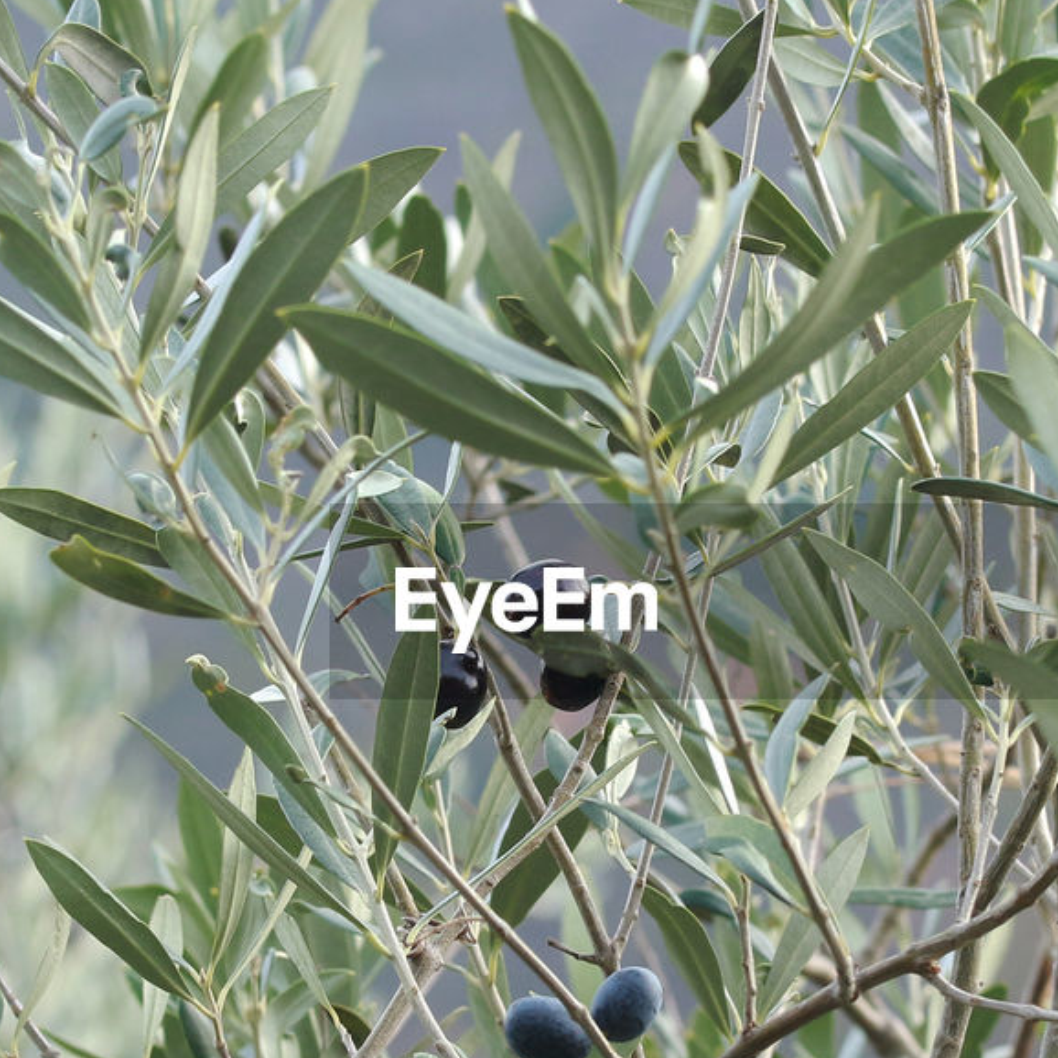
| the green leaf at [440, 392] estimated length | 60 mm |
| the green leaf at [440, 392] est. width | 13 mm |
